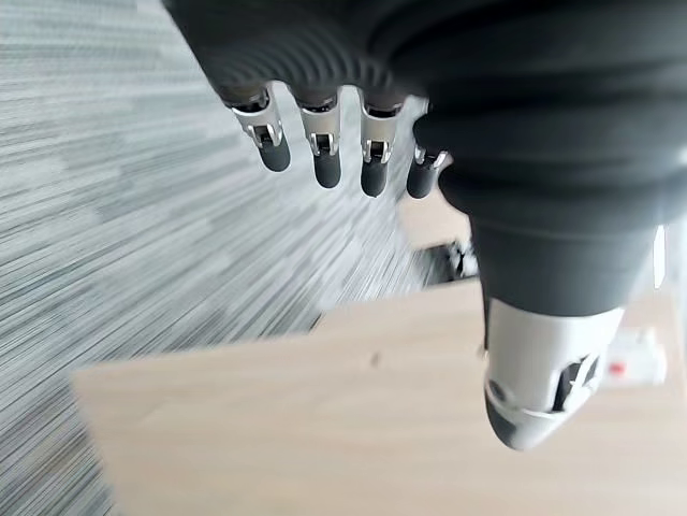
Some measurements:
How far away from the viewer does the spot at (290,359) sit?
13.3in.

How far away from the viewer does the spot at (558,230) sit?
2.0in.

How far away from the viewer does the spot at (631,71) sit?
1.6in.

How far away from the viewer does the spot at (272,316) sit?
41.8in.

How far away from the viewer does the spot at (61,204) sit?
24.8in.

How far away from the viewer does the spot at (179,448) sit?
17.7in.

